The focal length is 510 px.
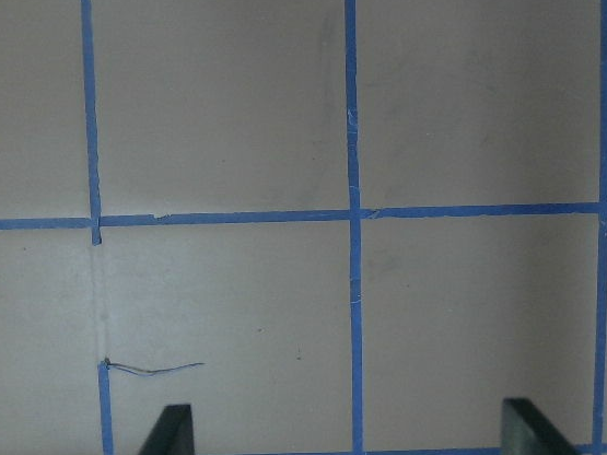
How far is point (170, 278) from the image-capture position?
1.605 ft

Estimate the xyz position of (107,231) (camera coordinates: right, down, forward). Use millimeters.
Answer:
(-186, 4, 486)

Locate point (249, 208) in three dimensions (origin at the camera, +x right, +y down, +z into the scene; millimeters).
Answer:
(-51, -18, 484)

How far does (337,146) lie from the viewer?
0.479m

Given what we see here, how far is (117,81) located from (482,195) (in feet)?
1.178

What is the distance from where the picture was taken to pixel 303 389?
49.8 centimetres

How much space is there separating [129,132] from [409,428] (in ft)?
1.289

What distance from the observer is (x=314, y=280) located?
0.490 metres

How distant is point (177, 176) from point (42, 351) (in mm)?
217

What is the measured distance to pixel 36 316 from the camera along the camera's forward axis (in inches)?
19.37

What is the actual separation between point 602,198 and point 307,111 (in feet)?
0.958

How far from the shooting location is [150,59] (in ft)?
1.551

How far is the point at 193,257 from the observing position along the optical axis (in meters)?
0.488

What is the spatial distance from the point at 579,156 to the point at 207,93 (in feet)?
1.166

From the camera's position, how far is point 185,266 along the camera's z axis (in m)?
0.488

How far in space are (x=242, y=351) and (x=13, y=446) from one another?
0.814 feet

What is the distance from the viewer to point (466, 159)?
48.0cm

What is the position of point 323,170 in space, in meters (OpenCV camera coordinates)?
(0.019, -0.054, 0.481)
